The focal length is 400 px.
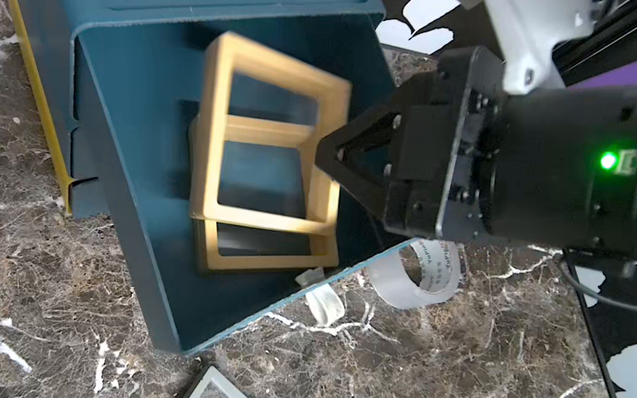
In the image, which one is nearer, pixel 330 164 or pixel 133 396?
pixel 330 164

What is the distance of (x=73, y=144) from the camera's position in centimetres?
23.2

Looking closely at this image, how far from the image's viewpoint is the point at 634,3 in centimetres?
74.5

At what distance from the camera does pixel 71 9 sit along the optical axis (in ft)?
0.522

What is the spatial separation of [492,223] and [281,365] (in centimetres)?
27.3

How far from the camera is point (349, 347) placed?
0.441m

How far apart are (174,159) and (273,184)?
6.7 cm

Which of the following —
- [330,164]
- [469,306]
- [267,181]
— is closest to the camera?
[330,164]

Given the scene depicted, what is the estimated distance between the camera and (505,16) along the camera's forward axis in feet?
0.614

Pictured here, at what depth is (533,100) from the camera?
0.577 feet

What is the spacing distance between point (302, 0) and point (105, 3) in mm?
109

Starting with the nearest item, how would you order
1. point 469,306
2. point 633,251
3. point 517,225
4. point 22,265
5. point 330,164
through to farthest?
point 633,251
point 517,225
point 330,164
point 22,265
point 469,306

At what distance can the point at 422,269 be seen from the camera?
1.768 ft

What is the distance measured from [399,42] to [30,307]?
2.043ft

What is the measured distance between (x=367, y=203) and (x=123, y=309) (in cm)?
24.1

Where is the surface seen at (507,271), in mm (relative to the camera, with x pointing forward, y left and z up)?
(628, -252, -99)

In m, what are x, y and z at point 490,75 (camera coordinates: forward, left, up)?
(0.174, -0.061, 0.042)

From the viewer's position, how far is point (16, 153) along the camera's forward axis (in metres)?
0.318

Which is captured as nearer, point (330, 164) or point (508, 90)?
point (508, 90)

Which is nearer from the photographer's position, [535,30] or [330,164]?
[535,30]

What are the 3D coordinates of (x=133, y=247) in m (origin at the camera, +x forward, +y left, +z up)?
(0.175, 0.087, -0.021)

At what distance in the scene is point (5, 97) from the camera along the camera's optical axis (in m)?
0.330

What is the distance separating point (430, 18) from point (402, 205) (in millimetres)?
566
